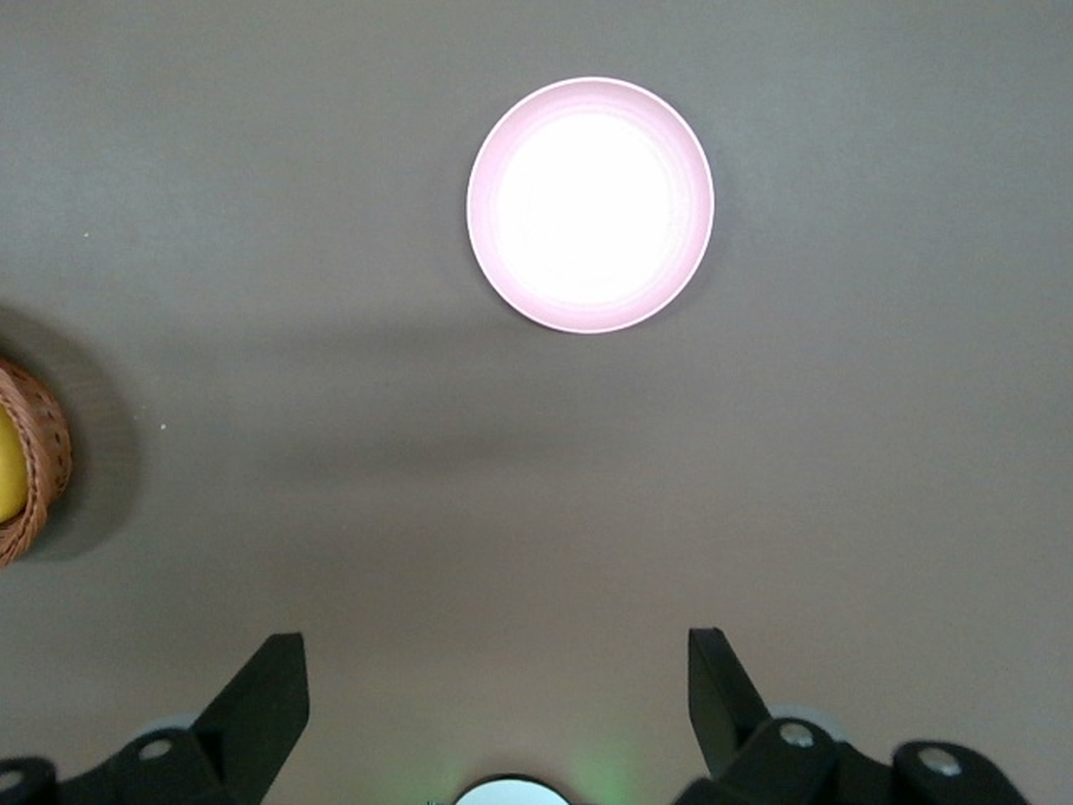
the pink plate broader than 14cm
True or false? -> True
